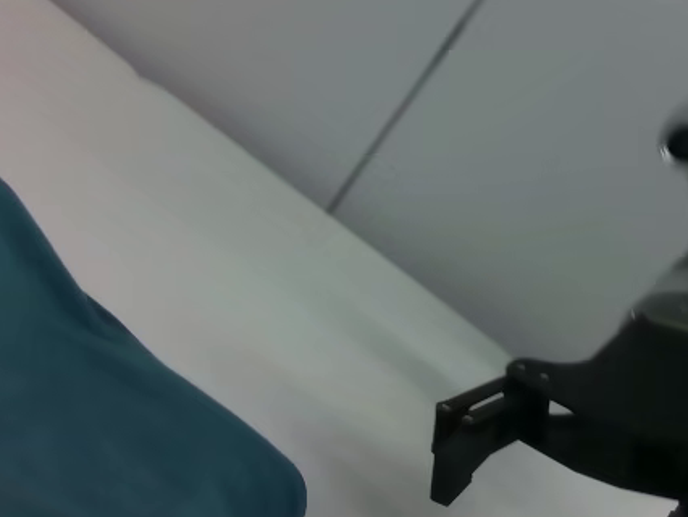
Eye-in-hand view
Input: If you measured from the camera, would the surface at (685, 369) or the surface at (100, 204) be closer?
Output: The surface at (685, 369).
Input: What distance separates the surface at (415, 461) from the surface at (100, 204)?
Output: Around 22.9cm.
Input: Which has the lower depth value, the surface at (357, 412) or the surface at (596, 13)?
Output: The surface at (357, 412).
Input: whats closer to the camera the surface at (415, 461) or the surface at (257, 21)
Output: The surface at (415, 461).
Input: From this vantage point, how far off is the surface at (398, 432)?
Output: Around 54.2cm.
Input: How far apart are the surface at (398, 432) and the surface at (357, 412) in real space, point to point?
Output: Around 2.7cm.
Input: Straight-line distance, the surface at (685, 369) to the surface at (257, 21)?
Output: Around 60.6cm.
